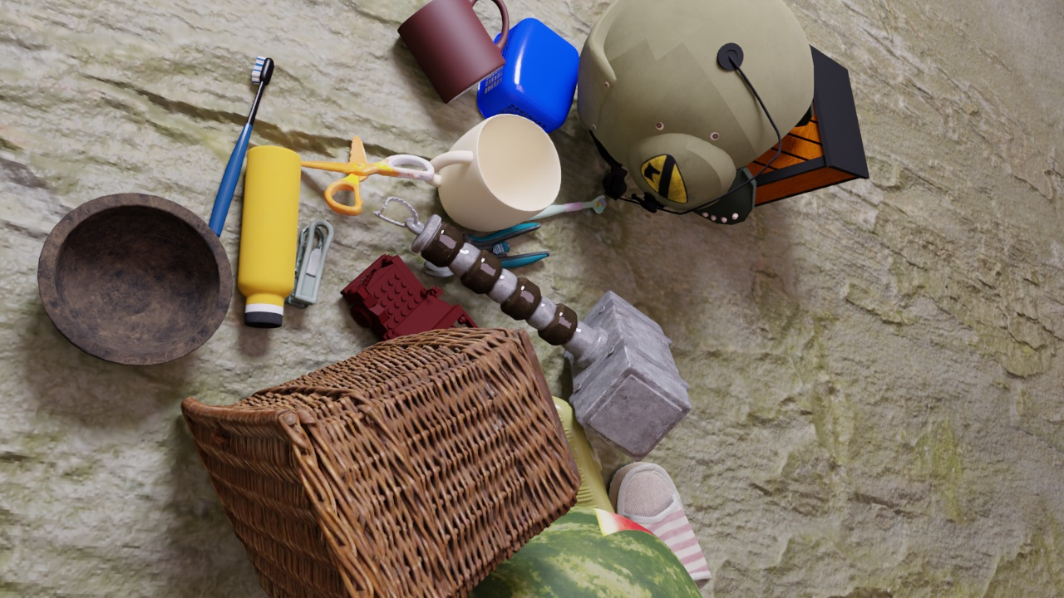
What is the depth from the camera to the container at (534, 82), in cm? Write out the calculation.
Edges: (536, 18), (512, 114)
Actual size parallel to the image plane ≈ 10.5 cm
Apparent size = √((536 - 512)² + (114 - 18)²) = 99 px
Focal length ≈ 760 px
Depth = focal length × actual size / apparent size = 760 × 10.5 / 99 = 80.6 cm
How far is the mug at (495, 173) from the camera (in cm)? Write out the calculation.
Edges: (430, 163), (560, 163)
Actual size parallel to the image plane ≈ 12.2 cm
Apparent size = 560 - 430 = 130 px
Depth = focal length × actual size / apparent size = 760 × 12.2 / 130 = 71.3 cm
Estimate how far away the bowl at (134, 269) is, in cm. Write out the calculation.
Edges: (37, 278), (232, 278)
Actual size parallel to the image plane ≈ 14.0 cm
Apparent size = 232 - 37 = 195 px
Depth = focal length × actual size / apparent size = 760 × 14.0 / 195 = 54.6 cm
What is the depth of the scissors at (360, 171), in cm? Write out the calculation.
Edges: (329, 207), (429, 162)
Actual size parallel to the image plane ≈ 9.5 cm
Apparent size = √((429 - 329)² + (207 - 162)²) = 110 px
Depth = focal length × actual size / apparent size = 760 × 9.5 / 110 = 65.6 cm
